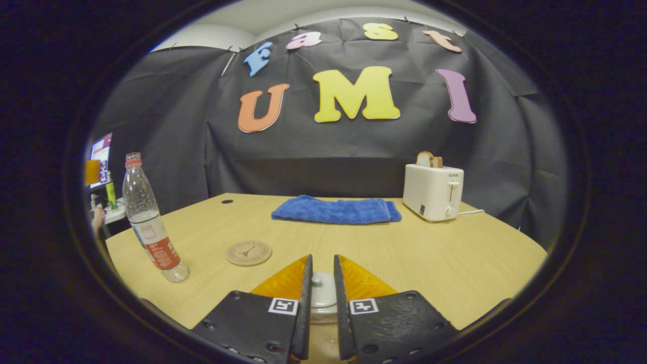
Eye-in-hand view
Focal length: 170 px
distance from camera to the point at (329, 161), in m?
Approximately 0.64 metres.
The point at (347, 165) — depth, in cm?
Approximately 63 centimetres.
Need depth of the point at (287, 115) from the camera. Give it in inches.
Approximately 27 inches.
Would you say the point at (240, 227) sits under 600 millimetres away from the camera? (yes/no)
Yes.
